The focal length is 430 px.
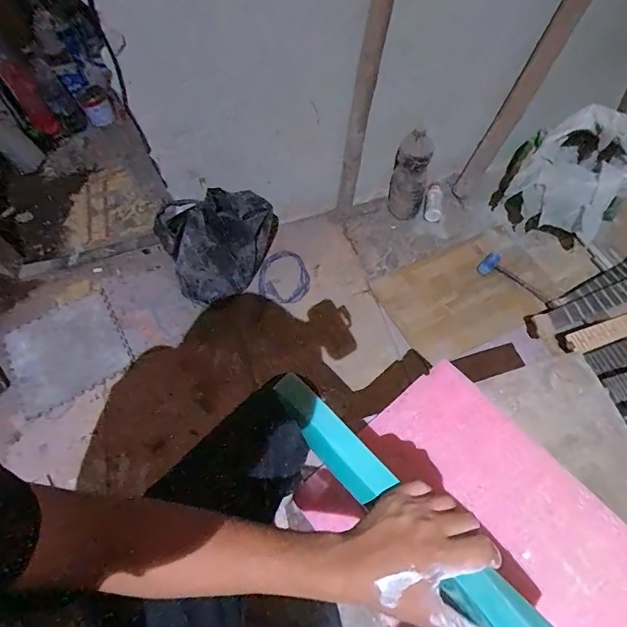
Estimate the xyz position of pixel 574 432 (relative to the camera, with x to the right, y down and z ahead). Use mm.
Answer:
(402, 182, 667)

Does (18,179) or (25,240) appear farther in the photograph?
(18,179)

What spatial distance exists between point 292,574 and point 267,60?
91.9 centimetres

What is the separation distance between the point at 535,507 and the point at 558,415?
149 mm

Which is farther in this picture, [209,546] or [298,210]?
[298,210]

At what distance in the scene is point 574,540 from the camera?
59.2cm

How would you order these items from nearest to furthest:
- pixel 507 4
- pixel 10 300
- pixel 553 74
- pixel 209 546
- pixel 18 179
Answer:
1. pixel 209 546
2. pixel 507 4
3. pixel 553 74
4. pixel 10 300
5. pixel 18 179

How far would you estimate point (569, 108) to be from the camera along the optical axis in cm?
128.2

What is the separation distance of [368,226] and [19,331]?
1082 mm

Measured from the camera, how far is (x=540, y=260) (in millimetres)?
1290

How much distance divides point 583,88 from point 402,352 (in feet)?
3.010

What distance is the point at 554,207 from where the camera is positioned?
117.8 centimetres

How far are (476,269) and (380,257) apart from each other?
0.287m

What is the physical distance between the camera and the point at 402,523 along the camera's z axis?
0.386m

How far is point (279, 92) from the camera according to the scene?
100.1 centimetres

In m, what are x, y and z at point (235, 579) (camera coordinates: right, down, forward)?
(-0.068, 0.232, 0.379)

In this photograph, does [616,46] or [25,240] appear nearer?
[616,46]

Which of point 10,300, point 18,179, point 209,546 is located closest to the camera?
point 209,546

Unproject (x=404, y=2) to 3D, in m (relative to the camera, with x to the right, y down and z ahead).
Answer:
(0.200, -0.684, 0.954)

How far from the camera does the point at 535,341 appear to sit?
3.729 feet

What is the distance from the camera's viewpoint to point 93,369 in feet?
3.879

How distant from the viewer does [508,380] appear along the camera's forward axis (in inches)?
28.07

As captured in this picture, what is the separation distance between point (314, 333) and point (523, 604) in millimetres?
908
